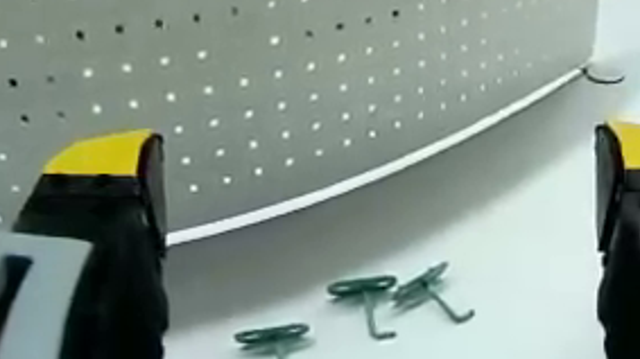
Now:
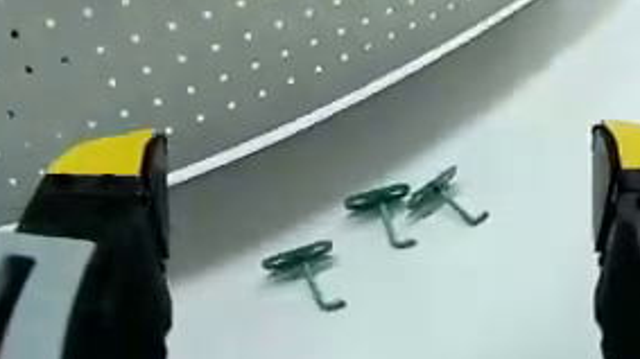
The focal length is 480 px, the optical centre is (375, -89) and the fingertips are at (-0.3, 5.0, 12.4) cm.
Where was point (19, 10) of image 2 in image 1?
[20, 60]
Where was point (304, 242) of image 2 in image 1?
[279, 323]
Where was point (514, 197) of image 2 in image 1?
[504, 296]
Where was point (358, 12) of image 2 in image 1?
[364, 99]
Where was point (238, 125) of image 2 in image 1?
[230, 199]
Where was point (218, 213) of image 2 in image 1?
[193, 284]
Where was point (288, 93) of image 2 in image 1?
[284, 174]
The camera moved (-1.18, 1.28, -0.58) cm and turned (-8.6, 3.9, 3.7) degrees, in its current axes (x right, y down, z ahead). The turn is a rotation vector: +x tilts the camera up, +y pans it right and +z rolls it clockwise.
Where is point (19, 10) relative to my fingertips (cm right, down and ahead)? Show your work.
Same point in image 1: (20, 60)
Lens distortion: too large to triangulate
Estimated depth: about 22.0 cm
Right of the camera: about -20.9 cm
Down from the camera: about 5.8 cm
From the fingertips = (right, down, depth) - fingertips = (-20.9, 5.8, 22.0) - (-0.3, 5.0, 12.4) = (-20.6, 0.8, 9.6) cm
Between the fingers? no
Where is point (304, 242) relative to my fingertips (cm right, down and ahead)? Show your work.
Same point in image 1: (279, 323)
Lens distortion: too large to triangulate
Estimated depth: about 24.8 cm
Right of the camera: about -4.5 cm
Down from the camera: about 21.0 cm
From the fingertips = (right, down, depth) - fingertips = (-4.5, 21.0, 24.8) - (-0.3, 5.0, 12.4) = (-4.2, 16.0, 12.4) cm
Between the fingers? no
